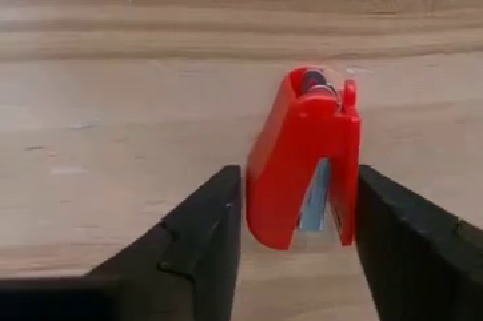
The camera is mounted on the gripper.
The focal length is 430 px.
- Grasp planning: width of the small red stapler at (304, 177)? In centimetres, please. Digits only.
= 2.6
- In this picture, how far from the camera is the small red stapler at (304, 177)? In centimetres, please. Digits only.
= 9.8
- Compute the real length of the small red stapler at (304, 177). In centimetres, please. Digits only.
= 4.0
